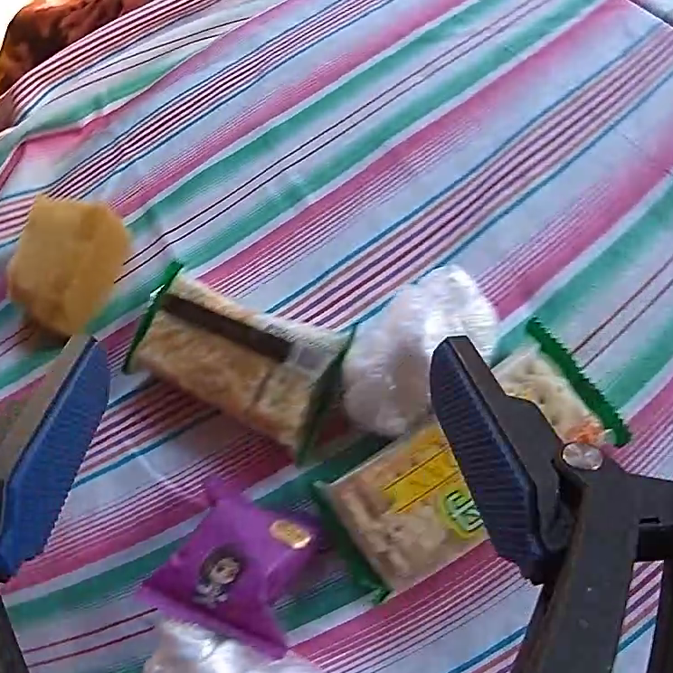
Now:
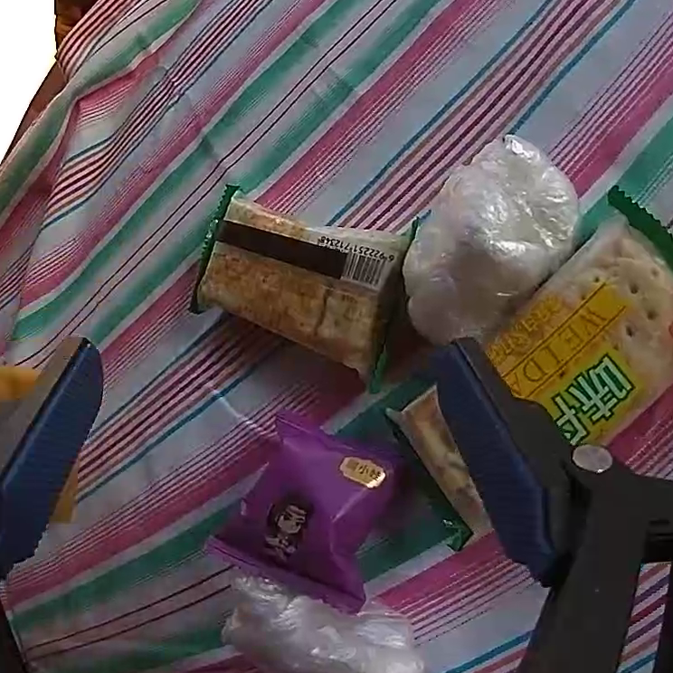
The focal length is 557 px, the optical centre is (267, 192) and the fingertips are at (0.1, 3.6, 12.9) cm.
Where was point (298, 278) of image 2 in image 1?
[241, 357]
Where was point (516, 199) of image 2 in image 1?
[452, 318]
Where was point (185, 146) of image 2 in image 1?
[128, 213]
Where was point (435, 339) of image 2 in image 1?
[364, 424]
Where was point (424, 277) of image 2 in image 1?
[364, 372]
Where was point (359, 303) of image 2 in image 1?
[298, 387]
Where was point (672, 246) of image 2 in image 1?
[574, 370]
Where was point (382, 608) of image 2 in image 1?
[297, 657]
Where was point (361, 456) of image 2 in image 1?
[288, 520]
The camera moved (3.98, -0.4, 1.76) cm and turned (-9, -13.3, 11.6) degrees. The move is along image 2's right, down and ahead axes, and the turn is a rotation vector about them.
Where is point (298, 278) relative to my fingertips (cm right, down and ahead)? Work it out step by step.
Match in image 1: (241, 357)
Lens distortion: small
Without the rotation = (241, 357) rotated by (9, 13.3, -11.6) degrees = (394, 257)
Parallax in x = 394 - 298 = 96 px
Pixels from centre = 394 - 267 = 127 px
Depth = (focal length × move right - pixels from centre × move ahead) / parallax = (557 × 3.98 - 127 × 1.76) / 96 = (2216.86 - 223.52) / 96 = 1993.34 / 96 = 20.8 cm
Right of the camera = (x - centre x) × depth / focal length = (298 - 267) × 20.8 / 557 = 1.2 cm
Down from the camera = (y - centre y) × depth / focal length = (278 - 192) × 20.8 / 557 = 3.2 cm
From the fingertips = (right, down, depth) - fingertips = (1.2, 3.2, 20.8) - (0.1, 3.6, 12.9) = (1.1, -0.4, 7.9) cm
Would the fingertips close on that exact spot? no
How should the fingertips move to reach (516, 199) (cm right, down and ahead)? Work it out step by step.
Match in image 1: (452, 318)
Lens distortion: significant, but it mostly cancels in the depth
Without the rotation = (452, 318) rotated by (9, 13.3, -11.6) degrees = (620, 181)
Parallax in x = 620 - 516 = 104 px
Pixels from centre = 620 - 267 = 353 px
Depth = (focal length × move right - pixels from centre × move ahead) / parallax = (557 × 3.98 - 353 × 1.76) / 104 = (2216.86 - 621.28) / 104 = 1595.58 / 104 = 15.3 cm
Right of the camera ≈ 7.4 cm
Down from the camera ≈ 0.2 cm
From the fingertips = (right, down, depth) - fingertips = (7.4, 0.2, 15.3) - (0.1, 3.6, 12.9) = (7.3, -3.4, 2.4) cm
Would the fingertips close on that exact spot? no
